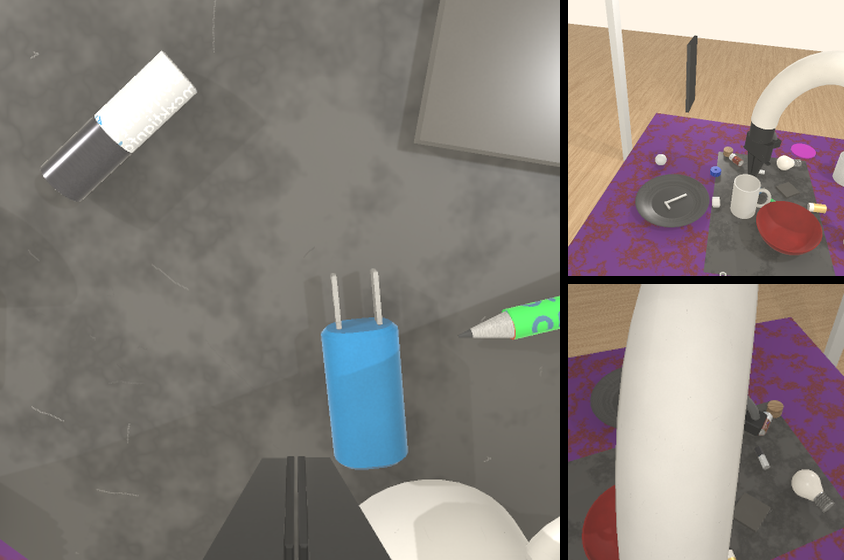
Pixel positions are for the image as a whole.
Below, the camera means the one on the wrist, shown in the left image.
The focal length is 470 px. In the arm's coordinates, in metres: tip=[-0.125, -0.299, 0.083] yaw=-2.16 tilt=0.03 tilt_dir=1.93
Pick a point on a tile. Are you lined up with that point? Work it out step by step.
Tile: pixel (525, 79)
Going straight down, the gripper lands at: (298, 399)
Gap right in the picture ~ 0.068 m
Gap up in the picture ~ 0.104 m
Picture right, in the arm's axes = (cos(yaw), sin(yaw)) = (cos(-2.16), sin(-2.16)) = (-0.556, -0.831)
Picture up, in the arm's axes = (-sin(yaw), cos(yaw)) = (0.831, -0.556)
Move = gap right * picture right + gap up * picture up = 0.068 * (-0.556, -0.831) + 0.104 * (0.831, -0.556) = (0.049, -0.114) m
New position = tip + move = (-0.125, -0.299) + (0.049, -0.114) = (-0.076, -0.413) m
Length of the move = sqrt(0.049**2 + (-0.114)**2) = 0.124 m
Lined up (within 0.02 m)? 0.124 >= 0.02, so no
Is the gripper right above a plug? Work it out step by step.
Plug: pixel (364, 387)
Going straight down, the gripper lands at: (298, 399)
Gap right in the picture ~ 0.021 m
Gap up in the picture ~ 0.013 m
Picture right, in the arm's axes = (cos(yaw), sin(yaw)) = (cos(-2.16), sin(-2.16)) = (-0.556, -0.831)
Picture up, in the arm's axes = (-sin(yaw), cos(yaw)) = (0.831, -0.556)
Move = gap right * picture right + gap up * picture up = 0.021 * (-0.556, -0.831) + 0.013 * (0.831, -0.556) = (-0.001, -0.025) m
New position = tip + move = (-0.125, -0.299) + (-0.001, -0.025) = (-0.126, -0.324) m
Length of the move = sqrt((-0.001)**2 + (-0.025)**2) = 0.025 m
Lined up (within 0.02 m)? 0.025 >= 0.02, so no
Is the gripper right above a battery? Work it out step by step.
Battery: pixel (118, 128)
Going straight down, the gripper lands at: (298, 399)
Gap right in the picture ~ -0.050 m
Gap up in the picture ~ 0.089 m
Picture right, in the arm's axes = (cos(yaw), sin(yaw)) = (cos(-2.16), sin(-2.16)) = (-0.556, -0.831)
Picture up, in the arm's axes = (-sin(yaw), cos(yaw)) = (0.831, -0.556)
Move = gap right * picture right + gap up * picture up = -0.050 * (-0.556, -0.831) + 0.089 * (0.831, -0.556) = (0.102, -0.008) m
New position = tip + move = (-0.125, -0.299) + (0.102, -0.008) = (-0.023, -0.307) m
Length of the move = sqrt(0.102**2 + (-0.008)**2) = 0.102 m
Lined up (within 0.02 m)? 0.102 >= 0.02, so no
